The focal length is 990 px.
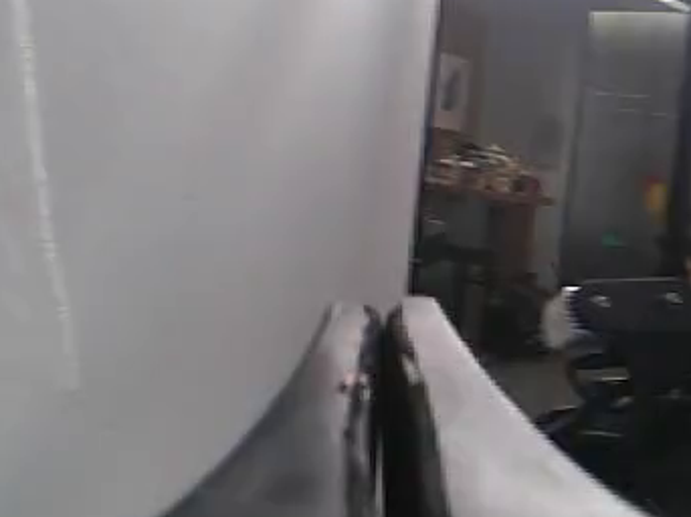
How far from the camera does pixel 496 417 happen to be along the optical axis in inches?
3.62

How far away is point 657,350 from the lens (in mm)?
428

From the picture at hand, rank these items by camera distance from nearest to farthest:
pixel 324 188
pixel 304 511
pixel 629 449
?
pixel 304 511
pixel 629 449
pixel 324 188

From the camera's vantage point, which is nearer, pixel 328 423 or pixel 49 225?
pixel 328 423

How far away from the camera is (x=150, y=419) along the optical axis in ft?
2.76

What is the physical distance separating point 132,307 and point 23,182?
5.80 inches

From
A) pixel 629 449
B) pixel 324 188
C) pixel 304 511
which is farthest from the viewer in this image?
pixel 324 188

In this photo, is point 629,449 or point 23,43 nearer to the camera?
point 629,449

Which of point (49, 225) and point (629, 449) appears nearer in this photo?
point (629, 449)

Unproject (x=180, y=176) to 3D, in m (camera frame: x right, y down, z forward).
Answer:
(-0.132, -0.066, 0.796)

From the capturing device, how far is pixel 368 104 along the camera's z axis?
3.088 feet

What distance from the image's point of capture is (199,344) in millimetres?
859

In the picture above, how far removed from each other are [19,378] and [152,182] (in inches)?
6.72

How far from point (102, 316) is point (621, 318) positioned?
46.1cm

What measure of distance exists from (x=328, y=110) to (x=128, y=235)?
230 millimetres

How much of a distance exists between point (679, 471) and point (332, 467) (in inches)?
13.94

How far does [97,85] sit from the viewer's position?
2.349 feet

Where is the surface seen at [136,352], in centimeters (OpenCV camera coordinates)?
(-16.6, 7.3, 81.2)

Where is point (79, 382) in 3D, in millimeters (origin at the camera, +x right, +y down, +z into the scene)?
(-201, 92, 777)

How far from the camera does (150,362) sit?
0.82 metres

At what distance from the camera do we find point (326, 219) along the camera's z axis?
3.069 feet

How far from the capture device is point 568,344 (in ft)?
1.42

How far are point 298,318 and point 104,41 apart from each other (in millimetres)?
341
